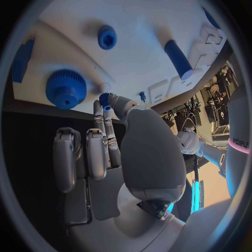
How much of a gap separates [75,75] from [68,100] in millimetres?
29

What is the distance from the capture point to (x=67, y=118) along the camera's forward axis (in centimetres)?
17.5

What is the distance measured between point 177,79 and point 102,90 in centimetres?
18.3

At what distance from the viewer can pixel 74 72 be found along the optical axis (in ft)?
0.222

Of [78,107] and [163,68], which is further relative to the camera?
[78,107]

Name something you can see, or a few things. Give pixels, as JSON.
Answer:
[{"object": "small blue gear", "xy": [105, 98]}]

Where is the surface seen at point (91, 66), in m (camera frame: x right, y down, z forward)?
(-0.042, -0.062, 0.074)

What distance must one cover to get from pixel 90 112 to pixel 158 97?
0.212 metres

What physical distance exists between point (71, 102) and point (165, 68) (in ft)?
0.546

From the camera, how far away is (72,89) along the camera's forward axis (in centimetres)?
7.4

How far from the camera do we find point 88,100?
0.134 meters

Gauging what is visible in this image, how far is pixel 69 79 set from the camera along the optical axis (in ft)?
0.208

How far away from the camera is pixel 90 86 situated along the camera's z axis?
0.341 ft

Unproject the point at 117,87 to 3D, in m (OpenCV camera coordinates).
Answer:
(-0.012, -0.060, 0.130)

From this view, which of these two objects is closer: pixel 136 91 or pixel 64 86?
pixel 64 86

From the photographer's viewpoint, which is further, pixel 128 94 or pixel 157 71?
pixel 128 94

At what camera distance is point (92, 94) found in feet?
0.408

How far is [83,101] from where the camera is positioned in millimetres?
131
